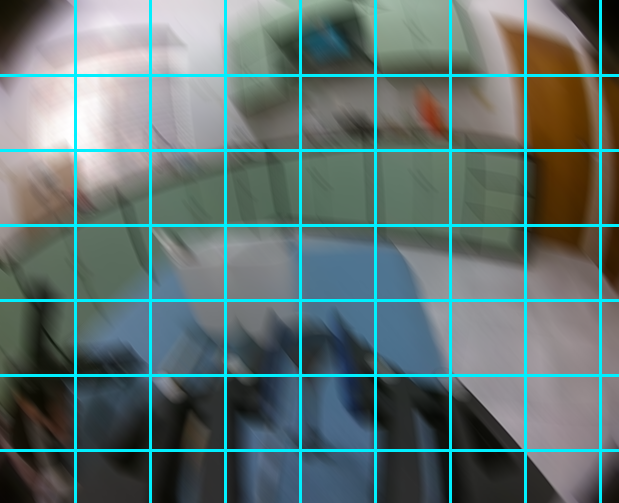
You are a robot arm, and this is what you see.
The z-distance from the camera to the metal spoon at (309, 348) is 0.110 m.
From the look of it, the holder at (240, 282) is 0.240 m from the camera.
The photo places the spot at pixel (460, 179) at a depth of 1.229 m.
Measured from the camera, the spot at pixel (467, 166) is 1.161 m away.
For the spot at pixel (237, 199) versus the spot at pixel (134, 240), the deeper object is the spot at pixel (237, 199).
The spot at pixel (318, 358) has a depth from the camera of 0.109 m.
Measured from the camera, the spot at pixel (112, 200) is 1.002 m away.
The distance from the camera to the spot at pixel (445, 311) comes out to 0.972 m.
